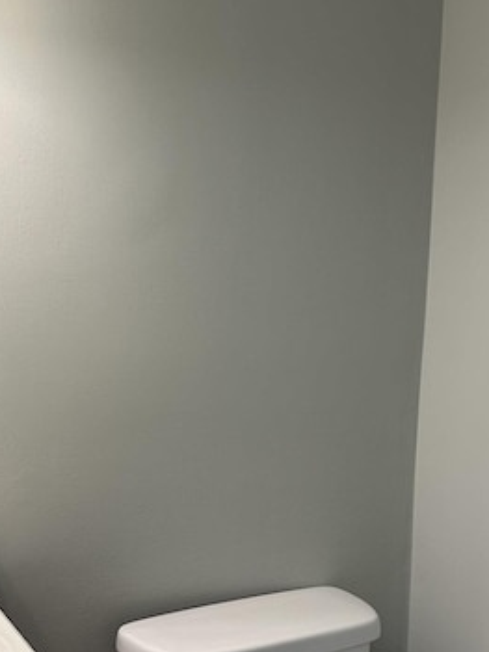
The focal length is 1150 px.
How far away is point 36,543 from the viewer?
1.94m

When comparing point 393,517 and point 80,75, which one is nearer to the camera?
point 80,75

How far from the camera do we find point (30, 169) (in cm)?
188

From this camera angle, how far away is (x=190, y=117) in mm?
2015

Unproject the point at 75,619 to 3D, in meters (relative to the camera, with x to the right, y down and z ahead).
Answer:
(-0.29, 0.51, 1.98)

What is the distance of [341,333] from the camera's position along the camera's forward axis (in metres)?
2.20

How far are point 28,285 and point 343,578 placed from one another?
2.84 feet

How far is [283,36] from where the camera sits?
82.3 inches

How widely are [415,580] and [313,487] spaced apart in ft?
1.06

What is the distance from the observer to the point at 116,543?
6.60 feet

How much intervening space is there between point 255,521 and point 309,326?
0.38 meters

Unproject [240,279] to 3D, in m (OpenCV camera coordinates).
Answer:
(-0.01, -0.08, 2.09)

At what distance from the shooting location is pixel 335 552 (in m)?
2.24

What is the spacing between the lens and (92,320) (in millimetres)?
1959

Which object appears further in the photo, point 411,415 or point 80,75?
point 411,415

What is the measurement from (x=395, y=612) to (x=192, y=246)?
0.87 m

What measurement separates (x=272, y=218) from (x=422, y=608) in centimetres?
85

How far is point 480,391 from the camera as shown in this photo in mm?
2140

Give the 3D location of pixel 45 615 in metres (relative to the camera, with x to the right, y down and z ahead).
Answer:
(-0.34, 0.50, 1.96)

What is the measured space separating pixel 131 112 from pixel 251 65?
253 mm
